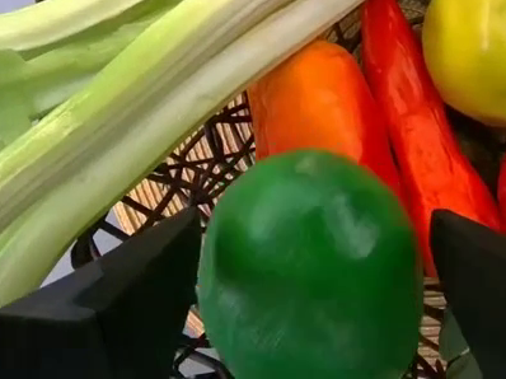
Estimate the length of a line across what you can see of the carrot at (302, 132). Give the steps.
Actual size ≈ 5.3 cm
Edges: (257, 144), (377, 113)
Apparent size = √((377 - 257)² + (144 - 113)²) = 124 px
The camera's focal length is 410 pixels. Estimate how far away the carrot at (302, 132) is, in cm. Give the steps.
Depth = focal length × actual size / apparent size = 410 × 5.3 / 124 = 17.5 cm
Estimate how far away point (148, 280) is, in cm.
7.3
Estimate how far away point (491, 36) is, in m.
0.138
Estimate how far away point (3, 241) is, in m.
0.112
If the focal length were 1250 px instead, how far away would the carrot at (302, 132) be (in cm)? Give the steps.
Depth = focal length × actual size / apparent size = 1250 × 5.3 / 124 = 53.4 cm
